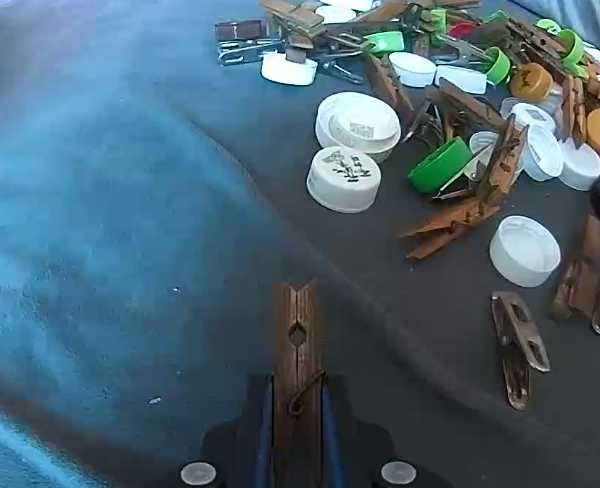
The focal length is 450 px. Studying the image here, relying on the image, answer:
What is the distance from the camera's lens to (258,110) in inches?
8.63

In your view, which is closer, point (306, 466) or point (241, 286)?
point (306, 466)

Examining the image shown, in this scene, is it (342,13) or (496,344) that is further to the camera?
(342,13)

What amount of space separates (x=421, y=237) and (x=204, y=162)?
0.10 meters

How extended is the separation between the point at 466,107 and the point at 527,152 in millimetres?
39

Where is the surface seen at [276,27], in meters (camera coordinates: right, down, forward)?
(-0.015, -0.141, 0.264)

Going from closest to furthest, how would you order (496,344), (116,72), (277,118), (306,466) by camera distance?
1. (306,466)
2. (496,344)
3. (277,118)
4. (116,72)

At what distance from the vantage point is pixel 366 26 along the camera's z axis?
0.26 m

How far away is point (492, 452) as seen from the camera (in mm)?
120

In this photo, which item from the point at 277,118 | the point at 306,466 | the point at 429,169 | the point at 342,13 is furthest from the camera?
the point at 342,13

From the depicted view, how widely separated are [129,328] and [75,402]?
0.103 ft

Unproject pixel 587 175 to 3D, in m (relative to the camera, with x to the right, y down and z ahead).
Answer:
(0.156, -0.040, 0.204)

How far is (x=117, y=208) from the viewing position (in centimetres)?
17.1

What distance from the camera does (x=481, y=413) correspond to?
12.8 centimetres

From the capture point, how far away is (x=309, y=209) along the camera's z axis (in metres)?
0.18

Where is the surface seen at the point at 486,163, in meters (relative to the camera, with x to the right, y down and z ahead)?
(0.086, -0.038, 0.191)

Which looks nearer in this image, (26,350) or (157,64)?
(26,350)

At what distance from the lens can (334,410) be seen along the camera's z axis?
0.10 m

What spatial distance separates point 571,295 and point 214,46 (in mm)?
248

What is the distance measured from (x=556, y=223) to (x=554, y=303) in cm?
5.4

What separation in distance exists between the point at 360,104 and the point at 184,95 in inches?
3.71

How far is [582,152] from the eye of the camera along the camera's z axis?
0.21 metres

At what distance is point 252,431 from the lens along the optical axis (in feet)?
0.29
